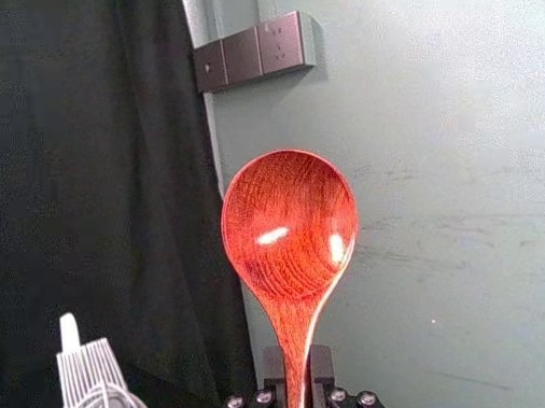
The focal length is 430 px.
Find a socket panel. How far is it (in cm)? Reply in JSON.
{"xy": [252, 53], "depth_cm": 74.8}
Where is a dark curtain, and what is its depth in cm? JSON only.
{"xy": [54, 157], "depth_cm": 76.5}
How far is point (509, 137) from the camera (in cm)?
56.2
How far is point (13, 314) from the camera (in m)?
0.739
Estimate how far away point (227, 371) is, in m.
0.930
